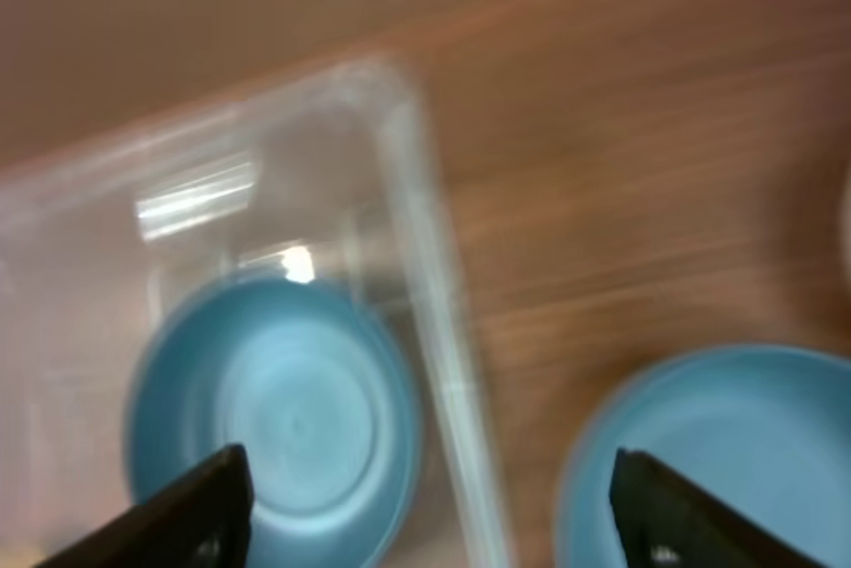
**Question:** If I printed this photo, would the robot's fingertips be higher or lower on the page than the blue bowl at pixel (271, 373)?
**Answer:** lower

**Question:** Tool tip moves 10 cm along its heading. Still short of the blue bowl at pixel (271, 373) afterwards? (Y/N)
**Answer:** Y

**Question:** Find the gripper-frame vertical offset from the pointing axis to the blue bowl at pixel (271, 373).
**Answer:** down by 15.0 cm

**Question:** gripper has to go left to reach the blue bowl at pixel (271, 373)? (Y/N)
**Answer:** Y

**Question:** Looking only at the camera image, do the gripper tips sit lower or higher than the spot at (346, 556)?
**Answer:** higher

